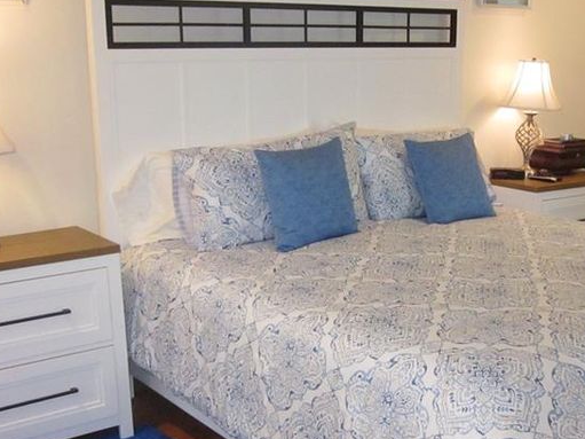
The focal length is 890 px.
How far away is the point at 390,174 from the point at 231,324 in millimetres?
1269

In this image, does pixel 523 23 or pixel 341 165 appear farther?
pixel 523 23

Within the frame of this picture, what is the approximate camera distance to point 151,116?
11.6ft

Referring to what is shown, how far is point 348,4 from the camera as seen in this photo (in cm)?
398

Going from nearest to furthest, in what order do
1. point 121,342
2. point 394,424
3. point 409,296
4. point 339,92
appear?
1. point 394,424
2. point 409,296
3. point 121,342
4. point 339,92

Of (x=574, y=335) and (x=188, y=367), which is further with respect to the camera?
(x=188, y=367)

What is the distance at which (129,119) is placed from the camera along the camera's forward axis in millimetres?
3506

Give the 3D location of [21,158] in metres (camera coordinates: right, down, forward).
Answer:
(-0.98, -0.22, 3.41)

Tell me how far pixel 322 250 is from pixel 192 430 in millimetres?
839

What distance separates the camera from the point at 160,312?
3.12 m

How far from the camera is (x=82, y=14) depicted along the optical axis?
3.43 meters

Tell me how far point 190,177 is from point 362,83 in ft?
3.63

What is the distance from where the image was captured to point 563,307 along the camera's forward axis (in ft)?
7.89

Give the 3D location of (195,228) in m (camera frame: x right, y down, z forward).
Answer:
(-0.35, 0.04, 3.31)

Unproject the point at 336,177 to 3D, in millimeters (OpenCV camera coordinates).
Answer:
(166, -160, 3387)

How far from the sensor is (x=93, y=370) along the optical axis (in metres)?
3.15

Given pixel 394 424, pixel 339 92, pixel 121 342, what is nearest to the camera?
pixel 394 424

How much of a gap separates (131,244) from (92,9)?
87 centimetres

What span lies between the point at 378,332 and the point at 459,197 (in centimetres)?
153

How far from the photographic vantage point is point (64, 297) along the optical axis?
10.1 feet

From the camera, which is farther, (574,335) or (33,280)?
(33,280)

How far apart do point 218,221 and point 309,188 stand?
1.16ft

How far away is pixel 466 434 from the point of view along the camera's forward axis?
6.26ft
